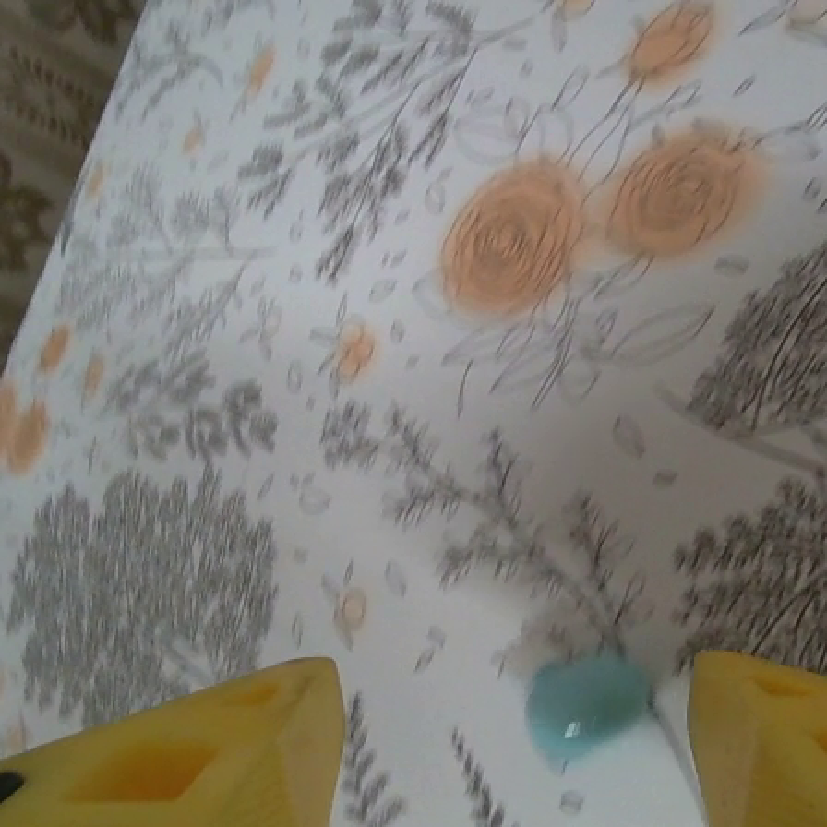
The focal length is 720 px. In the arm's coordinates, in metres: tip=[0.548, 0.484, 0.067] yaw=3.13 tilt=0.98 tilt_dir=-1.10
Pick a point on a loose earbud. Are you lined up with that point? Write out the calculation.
Loose earbud: pixel (580, 706)
Where the gripper would land if lowered vertically: (644, 690)
Offset right in the image ≈ -0.011 m
Offset up in the image ≈ -0.003 m
Image right, in the arm's axes = (cos(yaw), sin(yaw)) = (cos(3.13), sin(3.13)) = (-1.000, 0.012)
Image up, in the arm's axes = (-sin(yaw), cos(yaw)) = (-0.012, -1.000)
Move = offset right × image right + offset up × image up = -0.011 × (-1.000, 0.012) + (-0.003) × (-0.012, -1.000) = (0.011, 0.003) m
Goal = tip + move = (0.548, 0.484) + (0.011, 0.003) = (0.559, 0.487) m
Distance to move = √(0.011² + 0.003²) = 0.011 m
Lined up (within 0.02 m)? 0.011 < 0.02, so yes
